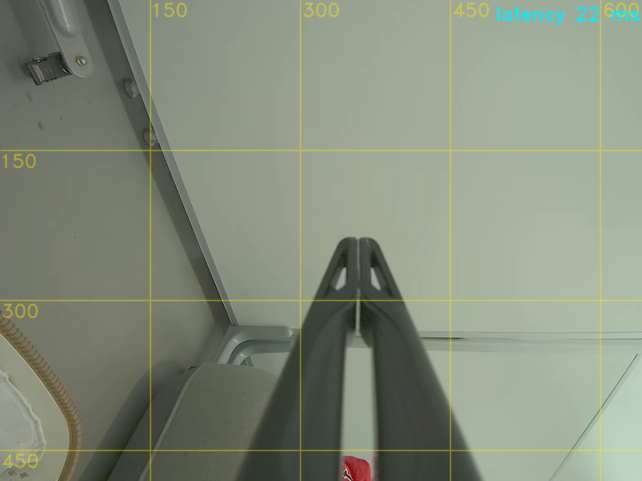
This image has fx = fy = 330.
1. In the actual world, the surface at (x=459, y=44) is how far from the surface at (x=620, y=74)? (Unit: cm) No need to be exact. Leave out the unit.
25
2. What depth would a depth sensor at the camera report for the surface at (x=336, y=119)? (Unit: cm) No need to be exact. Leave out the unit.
59
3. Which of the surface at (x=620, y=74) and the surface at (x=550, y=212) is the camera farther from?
surface at (x=550, y=212)
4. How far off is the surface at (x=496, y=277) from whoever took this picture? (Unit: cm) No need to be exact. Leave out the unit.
71
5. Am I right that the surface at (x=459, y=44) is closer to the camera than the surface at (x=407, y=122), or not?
yes
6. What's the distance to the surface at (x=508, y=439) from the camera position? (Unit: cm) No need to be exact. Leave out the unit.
105
